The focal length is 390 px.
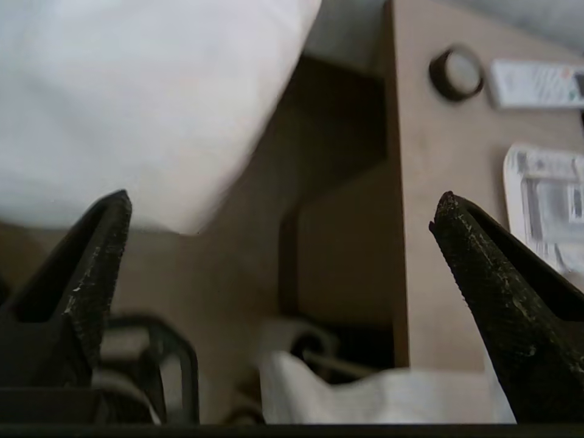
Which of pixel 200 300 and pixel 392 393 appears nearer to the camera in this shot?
pixel 392 393

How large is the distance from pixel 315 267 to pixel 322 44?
383 mm

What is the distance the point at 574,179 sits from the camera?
47.2 centimetres

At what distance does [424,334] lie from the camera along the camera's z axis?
14.21 inches

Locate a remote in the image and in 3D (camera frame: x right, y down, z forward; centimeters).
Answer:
(546, 86), at (30.0, -15.8, 48.8)

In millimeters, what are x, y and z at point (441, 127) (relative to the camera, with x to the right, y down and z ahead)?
(153, -94, 416)

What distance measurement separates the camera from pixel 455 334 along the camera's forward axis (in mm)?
378

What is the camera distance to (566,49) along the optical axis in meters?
0.56

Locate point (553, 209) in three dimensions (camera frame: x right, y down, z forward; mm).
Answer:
(281, -10, 445)

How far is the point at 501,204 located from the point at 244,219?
505mm

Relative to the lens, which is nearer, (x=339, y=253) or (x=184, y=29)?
(x=184, y=29)

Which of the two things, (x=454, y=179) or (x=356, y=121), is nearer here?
(x=454, y=179)

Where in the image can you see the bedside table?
(415, 182)

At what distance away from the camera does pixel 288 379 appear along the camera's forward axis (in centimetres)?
28.5

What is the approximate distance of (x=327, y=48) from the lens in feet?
1.83

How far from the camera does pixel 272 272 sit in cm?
83.7

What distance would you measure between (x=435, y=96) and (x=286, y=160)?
50.6cm

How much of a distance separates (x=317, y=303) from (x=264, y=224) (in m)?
0.22

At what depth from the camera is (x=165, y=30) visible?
1.045ft
